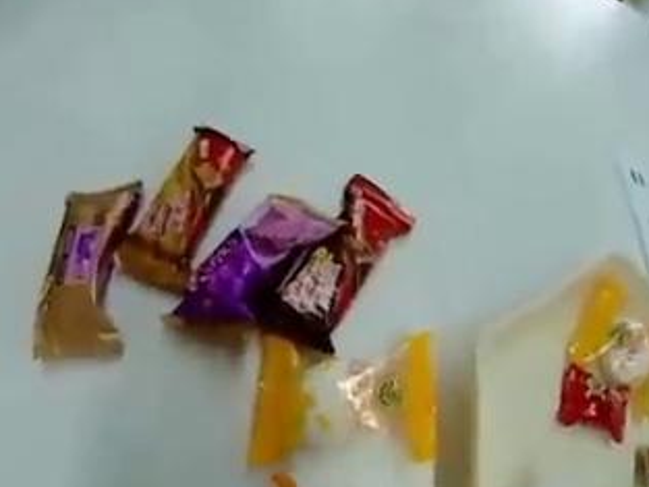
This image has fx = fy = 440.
The spot at pixel column 272, row 83 is it farther from camera than the spot at pixel column 121, row 436?
[1] No
[2] Yes
Answer:
2
quick q: the spot at pixel column 168, row 183 under 11cm from the cam?
[1] No
[2] Yes
Answer:
1
Need the farther of the spot at pixel column 448, row 299 and the spot at pixel column 627, row 204 from the camera.
[1] the spot at pixel column 448, row 299
[2] the spot at pixel column 627, row 204
Answer:
2
Is the spot at pixel column 227, row 32 less than 50cm out from the lens?
[1] No
[2] Yes
Answer:
2
Camera distance of the spot at pixel column 258, row 361?
[1] 35.7cm
[2] 17.2cm
Answer:
2
